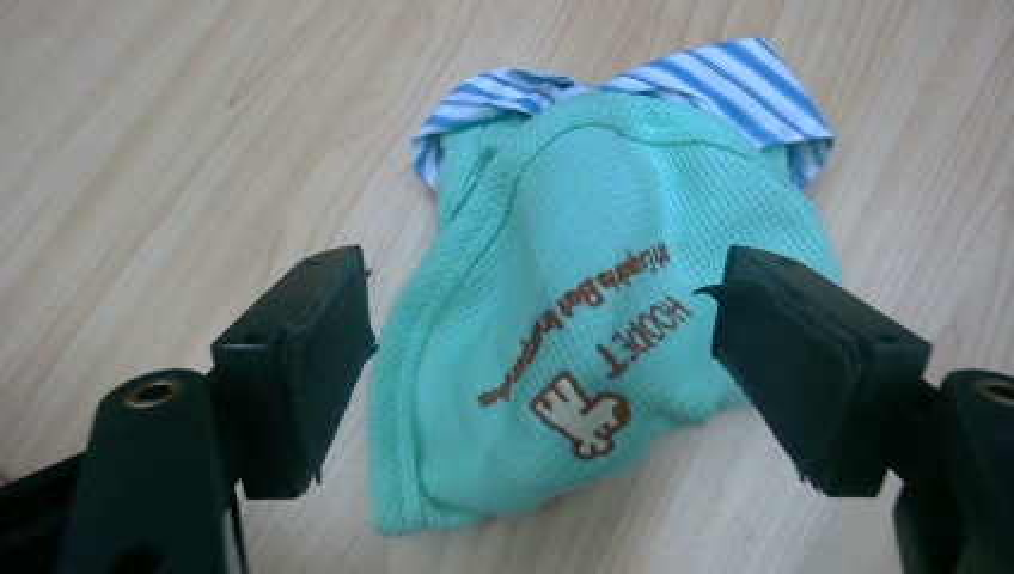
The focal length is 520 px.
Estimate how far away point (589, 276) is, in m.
0.143
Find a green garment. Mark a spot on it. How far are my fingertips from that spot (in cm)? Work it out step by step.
Where the fingertips would meet: at (554, 316), depth ≈ 11.2 cm
Green garment: at (587, 324), depth ≈ 13.9 cm
Forward = object depth - fingertip depth = 13.9 - 11.2 = 2.7 cm
Right of the fingertips ≈ 1.1 cm
Down from the fingertips ≈ 0.4 cm
Straight-line distance = √(forward² + right² + down²) = √(2.7² + 1.1² + 0.4²) = 2.9 cm
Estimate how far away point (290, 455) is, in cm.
7.4
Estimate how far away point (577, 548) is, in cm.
16.4
